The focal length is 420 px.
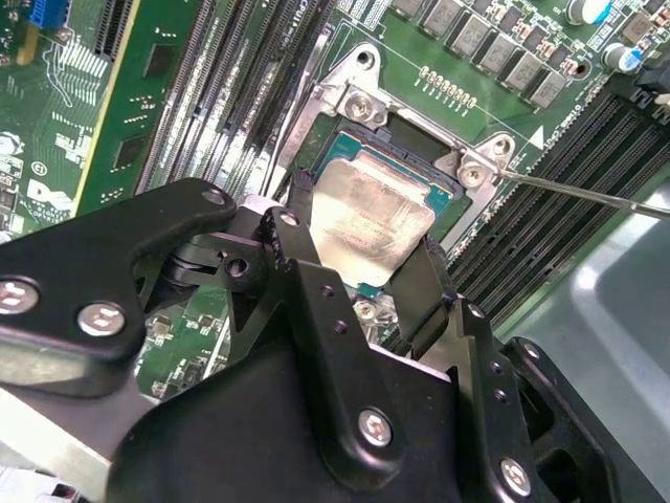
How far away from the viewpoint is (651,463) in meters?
0.122

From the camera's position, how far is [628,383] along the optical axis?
13.7 cm

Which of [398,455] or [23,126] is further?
[23,126]

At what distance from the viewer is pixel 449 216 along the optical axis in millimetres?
157

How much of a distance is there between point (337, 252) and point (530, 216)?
0.247 feet

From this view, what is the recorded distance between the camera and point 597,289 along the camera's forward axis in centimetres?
16.4

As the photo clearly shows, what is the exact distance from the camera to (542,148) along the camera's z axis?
145 mm

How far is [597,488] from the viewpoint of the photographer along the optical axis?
3.18 inches

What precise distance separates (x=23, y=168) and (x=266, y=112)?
91 millimetres

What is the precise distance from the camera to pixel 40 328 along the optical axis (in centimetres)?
5.4

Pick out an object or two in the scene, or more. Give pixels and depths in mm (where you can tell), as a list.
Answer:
- thin metal lever (586, 196)
- socket (414, 158): 143 mm
- chip (370, 220): 143 mm

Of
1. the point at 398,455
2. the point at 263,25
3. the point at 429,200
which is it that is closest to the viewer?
the point at 398,455

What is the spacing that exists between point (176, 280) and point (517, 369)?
8.9 centimetres

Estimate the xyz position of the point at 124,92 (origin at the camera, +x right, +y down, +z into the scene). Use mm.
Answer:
(-54, -40, 106)

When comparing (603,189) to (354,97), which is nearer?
(354,97)

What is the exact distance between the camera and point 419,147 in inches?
5.61

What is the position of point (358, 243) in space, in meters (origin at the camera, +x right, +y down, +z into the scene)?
(0.009, -0.002, 0.149)

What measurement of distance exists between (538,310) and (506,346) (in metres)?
0.078
